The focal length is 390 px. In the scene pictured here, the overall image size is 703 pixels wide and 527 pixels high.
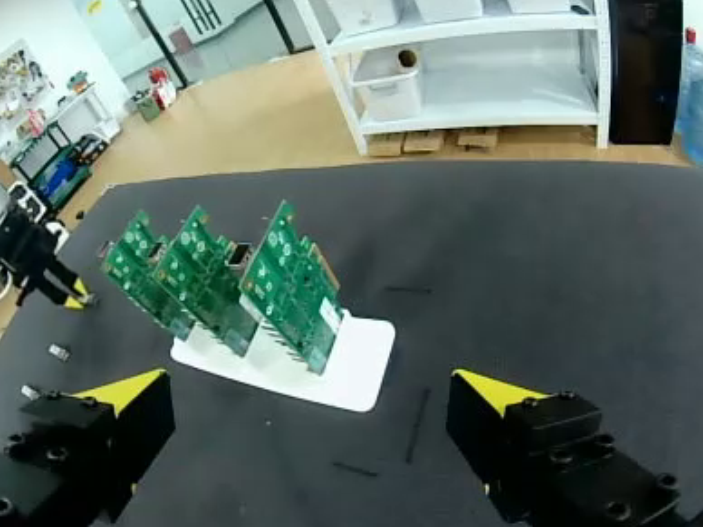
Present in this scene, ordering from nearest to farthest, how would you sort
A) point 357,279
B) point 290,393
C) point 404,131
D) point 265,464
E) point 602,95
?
point 265,464
point 290,393
point 357,279
point 602,95
point 404,131

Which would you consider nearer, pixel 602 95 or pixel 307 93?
pixel 602 95

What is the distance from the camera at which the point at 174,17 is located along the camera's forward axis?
3093 mm

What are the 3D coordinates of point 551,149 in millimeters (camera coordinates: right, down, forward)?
(848, -464, 1400)

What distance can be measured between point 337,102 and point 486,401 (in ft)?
7.928

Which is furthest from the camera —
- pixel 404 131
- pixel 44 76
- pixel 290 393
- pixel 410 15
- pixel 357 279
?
pixel 44 76

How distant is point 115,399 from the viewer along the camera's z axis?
7.3 centimetres

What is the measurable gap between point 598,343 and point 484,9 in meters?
1.383

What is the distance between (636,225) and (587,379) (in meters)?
0.162

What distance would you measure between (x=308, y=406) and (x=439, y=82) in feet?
5.788

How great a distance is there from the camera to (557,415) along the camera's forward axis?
7.1 cm

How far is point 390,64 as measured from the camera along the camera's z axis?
4.852 ft

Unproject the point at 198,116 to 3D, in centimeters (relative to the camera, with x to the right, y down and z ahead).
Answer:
(-131.9, -127.2, 296.1)

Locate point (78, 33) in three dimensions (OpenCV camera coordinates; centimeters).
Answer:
(-322.0, -273.2, 307.2)

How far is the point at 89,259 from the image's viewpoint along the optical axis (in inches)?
22.54

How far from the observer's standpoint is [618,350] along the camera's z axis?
23.3 centimetres

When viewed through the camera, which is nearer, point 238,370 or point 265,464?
point 265,464

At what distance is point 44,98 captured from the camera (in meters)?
2.876

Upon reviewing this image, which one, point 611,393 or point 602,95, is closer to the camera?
point 611,393

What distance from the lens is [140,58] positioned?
3.590 m

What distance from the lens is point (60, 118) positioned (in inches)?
122.73

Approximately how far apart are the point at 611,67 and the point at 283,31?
289.1 centimetres

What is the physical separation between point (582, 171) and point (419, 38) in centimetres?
115.9
